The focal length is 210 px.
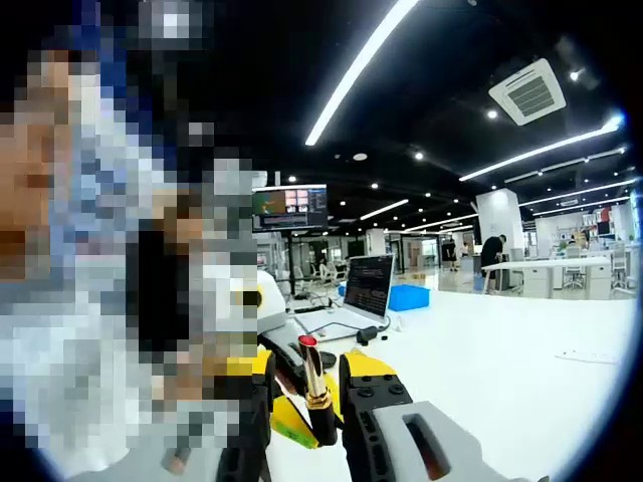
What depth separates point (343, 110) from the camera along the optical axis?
2.233m

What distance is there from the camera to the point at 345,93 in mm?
1679

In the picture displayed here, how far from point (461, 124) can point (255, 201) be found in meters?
3.018

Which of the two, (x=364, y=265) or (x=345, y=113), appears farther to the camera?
(x=345, y=113)

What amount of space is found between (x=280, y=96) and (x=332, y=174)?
6.380 ft

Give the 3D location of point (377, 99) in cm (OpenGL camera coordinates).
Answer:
(78.5, 182.9, -198.6)

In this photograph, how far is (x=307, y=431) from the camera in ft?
0.343

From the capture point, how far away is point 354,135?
8.965 feet

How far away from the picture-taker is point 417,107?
6.583 ft

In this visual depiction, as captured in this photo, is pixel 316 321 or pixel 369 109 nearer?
pixel 316 321

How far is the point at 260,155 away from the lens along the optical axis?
3.109 m

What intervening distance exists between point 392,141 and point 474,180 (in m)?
2.672

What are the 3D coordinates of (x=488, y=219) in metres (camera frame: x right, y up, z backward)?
(4.606, 0.845, -4.065)

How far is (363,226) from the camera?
203.99 inches

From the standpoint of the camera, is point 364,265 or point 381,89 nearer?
point 364,265

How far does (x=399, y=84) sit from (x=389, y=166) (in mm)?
1973

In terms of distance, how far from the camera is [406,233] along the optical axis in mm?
5143

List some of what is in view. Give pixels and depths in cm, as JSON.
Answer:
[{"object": "laptop", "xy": [363, 293], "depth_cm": 82.5}, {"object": "blue box", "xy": [406, 297], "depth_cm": 89.9}, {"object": "lipstick", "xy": [313, 393], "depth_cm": 10.3}]
